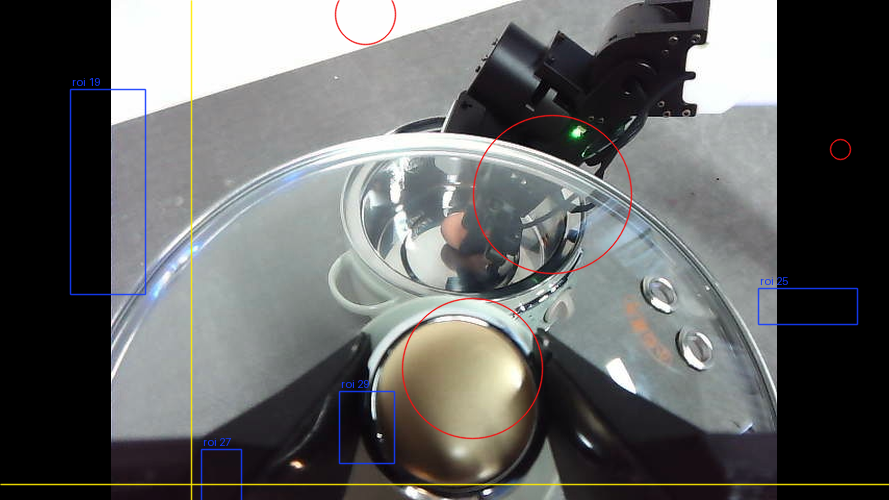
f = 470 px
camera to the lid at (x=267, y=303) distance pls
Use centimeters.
Estimated at 53.3 centimeters.

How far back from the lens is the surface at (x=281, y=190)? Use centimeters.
I'd say 17.7 centimeters.

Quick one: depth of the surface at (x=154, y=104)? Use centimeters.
I'd say 71.2 centimeters.

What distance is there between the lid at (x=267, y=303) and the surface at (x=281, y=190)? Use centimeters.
I'd say 39.3 centimeters.

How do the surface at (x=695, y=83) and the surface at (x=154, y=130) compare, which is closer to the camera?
The surface at (x=695, y=83), it seems.

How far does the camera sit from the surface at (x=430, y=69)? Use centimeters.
Approximately 79.7 centimeters.

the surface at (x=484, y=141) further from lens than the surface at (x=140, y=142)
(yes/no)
No

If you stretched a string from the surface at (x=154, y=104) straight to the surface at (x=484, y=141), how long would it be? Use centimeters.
Best guess: 71.6 centimeters.

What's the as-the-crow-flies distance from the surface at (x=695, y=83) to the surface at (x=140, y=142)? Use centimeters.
approx 72.1 centimeters

